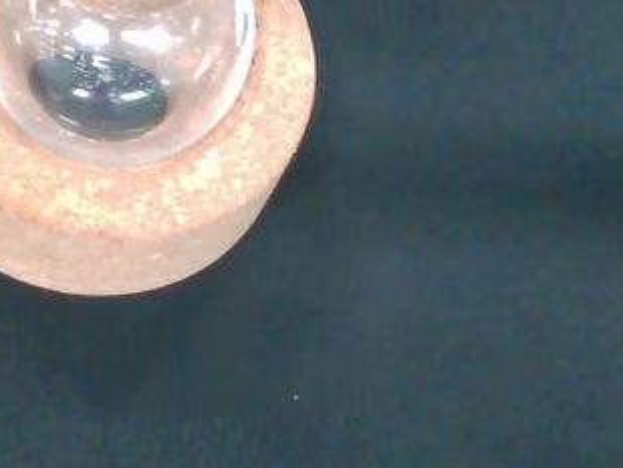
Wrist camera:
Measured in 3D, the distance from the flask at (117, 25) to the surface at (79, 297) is 5.6 cm.
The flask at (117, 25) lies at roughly 20.5 cm from the camera.
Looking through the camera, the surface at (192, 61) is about 21.4 cm away.
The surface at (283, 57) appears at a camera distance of 23.1 cm.
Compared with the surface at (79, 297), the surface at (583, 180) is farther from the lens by 4.5 cm.
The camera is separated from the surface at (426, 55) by 27.9 cm.
